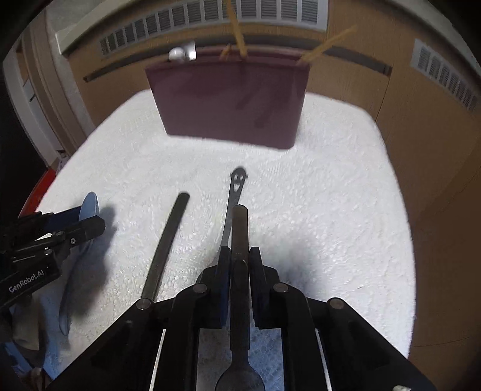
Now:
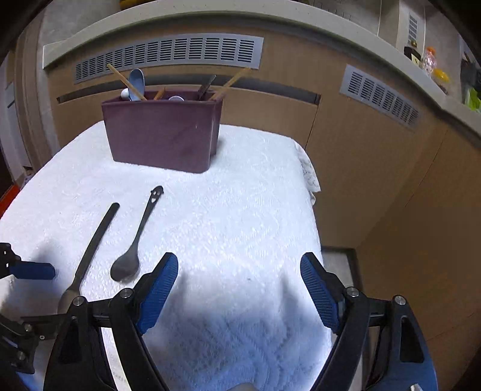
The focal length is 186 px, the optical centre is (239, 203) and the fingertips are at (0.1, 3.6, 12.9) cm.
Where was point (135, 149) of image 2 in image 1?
[196, 120]
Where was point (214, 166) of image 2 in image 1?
[300, 141]
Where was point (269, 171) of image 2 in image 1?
[358, 150]
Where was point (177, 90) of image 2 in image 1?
[247, 50]
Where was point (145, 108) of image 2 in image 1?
[205, 70]
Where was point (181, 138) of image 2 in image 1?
[260, 106]
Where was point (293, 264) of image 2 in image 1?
[399, 267]
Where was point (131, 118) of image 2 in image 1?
[186, 82]
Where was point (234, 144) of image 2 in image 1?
[310, 114]
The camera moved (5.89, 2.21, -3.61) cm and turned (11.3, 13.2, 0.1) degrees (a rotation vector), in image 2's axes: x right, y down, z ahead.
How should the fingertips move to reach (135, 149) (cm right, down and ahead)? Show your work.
Same point in image 1: (196, 120)
Lens distortion: too large to triangulate
Estimated depth ≈ 23.1 cm
Right of the camera ≈ -15.1 cm
Down from the camera ≈ -7.9 cm
Offset = (right, down, depth) - fingertips = (-15.1, -7.9, 23.1) - (0.1, 3.6, 12.9) = (-15.2, -11.5, 10.2) cm
Would closing now pinch that exact spot? no
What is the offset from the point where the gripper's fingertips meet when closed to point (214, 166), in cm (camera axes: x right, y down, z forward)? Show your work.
Same point in image 1: (300, 141)
Lens distortion: too large to triangulate
Estimated depth ≈ 26.7 cm
Right of the camera ≈ -3.6 cm
Down from the camera ≈ -5.5 cm
Offset = (right, down, depth) - fingertips = (-3.6, -5.5, 26.7) - (0.1, 3.6, 12.9) = (-3.7, -9.1, 13.8) cm
Would closing now pinch that exact spot? no
